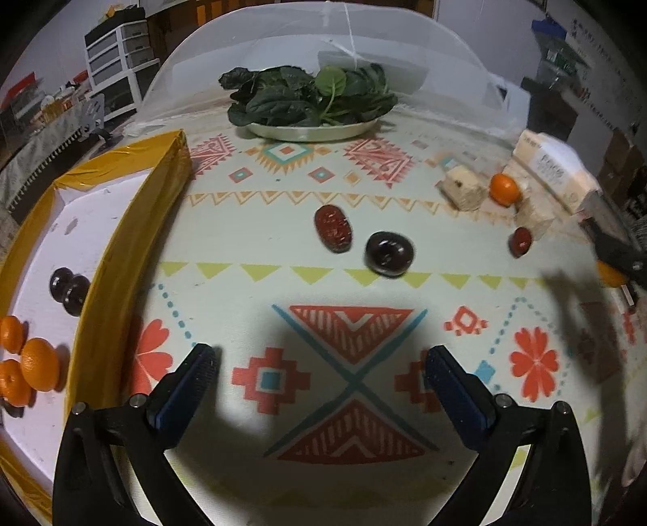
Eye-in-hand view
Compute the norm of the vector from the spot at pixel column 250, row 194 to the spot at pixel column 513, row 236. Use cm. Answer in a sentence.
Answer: Between the spot at pixel column 250, row 194 and the spot at pixel column 513, row 236, the distance is 21.9 centimeters.
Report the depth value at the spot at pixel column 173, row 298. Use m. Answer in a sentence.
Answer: Measured from the camera, the spot at pixel column 173, row 298 is 0.131 meters away.
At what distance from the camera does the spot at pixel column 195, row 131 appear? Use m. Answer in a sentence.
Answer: Along the camera's viewing axis, the spot at pixel column 195, row 131 is 0.270 meters out.
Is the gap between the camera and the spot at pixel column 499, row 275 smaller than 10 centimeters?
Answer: no
